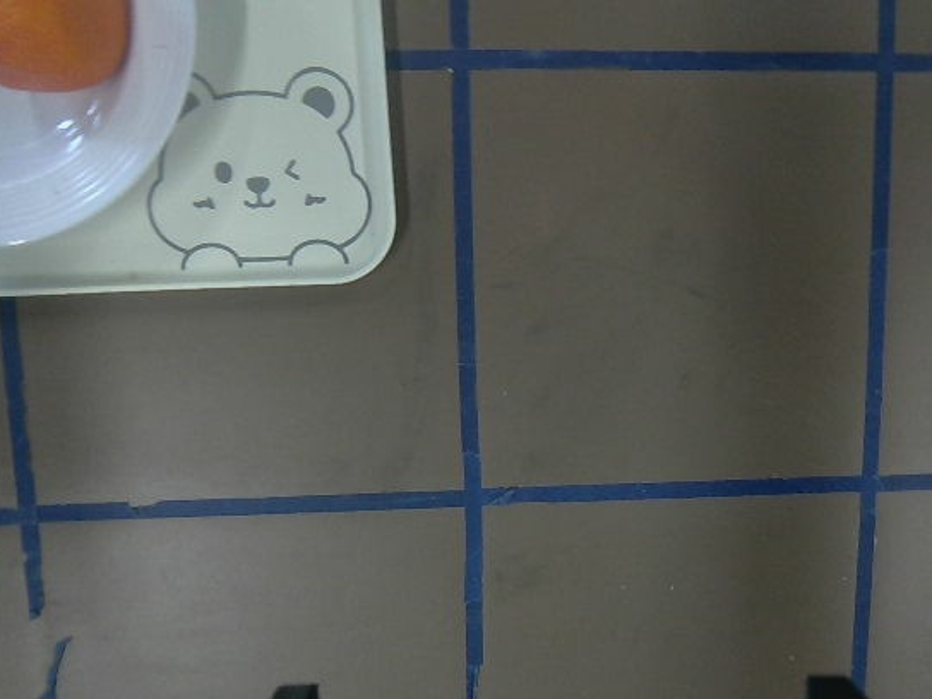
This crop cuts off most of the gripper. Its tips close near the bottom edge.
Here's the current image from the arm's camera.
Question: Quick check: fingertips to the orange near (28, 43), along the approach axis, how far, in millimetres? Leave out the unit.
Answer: 205

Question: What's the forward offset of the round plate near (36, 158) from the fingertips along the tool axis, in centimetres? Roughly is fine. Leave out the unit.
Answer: 27

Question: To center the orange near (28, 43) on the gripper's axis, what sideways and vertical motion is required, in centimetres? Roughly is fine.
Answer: left 22; up 20

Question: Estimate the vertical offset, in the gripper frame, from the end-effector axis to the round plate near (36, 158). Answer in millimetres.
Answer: up 160

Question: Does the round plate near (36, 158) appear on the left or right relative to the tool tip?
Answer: left

